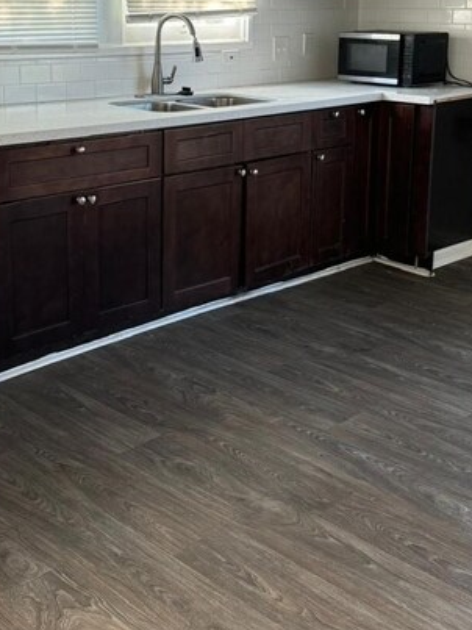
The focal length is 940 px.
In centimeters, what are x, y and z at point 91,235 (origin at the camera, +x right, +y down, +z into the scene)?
(-54, -30, 347)

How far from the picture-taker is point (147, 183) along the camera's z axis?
361cm

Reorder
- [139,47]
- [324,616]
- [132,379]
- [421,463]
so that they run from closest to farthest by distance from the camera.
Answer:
[324,616]
[421,463]
[132,379]
[139,47]

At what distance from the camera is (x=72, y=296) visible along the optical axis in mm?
3491

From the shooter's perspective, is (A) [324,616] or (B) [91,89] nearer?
(A) [324,616]

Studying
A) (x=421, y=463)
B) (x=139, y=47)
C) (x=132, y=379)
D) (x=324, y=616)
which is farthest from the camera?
(x=139, y=47)

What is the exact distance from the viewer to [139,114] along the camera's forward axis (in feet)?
11.7

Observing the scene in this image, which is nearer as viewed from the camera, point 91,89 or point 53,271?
point 53,271

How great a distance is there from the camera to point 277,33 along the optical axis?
15.7 feet

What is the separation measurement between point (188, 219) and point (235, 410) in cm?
95

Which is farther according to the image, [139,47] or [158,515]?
[139,47]

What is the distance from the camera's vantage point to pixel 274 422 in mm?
3159

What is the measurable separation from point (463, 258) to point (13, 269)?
8.55 ft

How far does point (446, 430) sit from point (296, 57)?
8.34 ft

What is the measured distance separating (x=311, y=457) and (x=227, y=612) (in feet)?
2.54

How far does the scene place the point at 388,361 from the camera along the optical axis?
12.0 ft

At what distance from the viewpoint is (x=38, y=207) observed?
3267 mm

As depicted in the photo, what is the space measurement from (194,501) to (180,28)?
2472 millimetres

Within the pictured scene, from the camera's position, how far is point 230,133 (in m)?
3.88

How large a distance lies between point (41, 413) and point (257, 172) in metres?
1.48

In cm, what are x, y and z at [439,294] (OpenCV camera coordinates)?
(96, -10, 442)

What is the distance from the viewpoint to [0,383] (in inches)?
134

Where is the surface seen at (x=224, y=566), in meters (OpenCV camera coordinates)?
(-0.03, 0.62, 2.42)
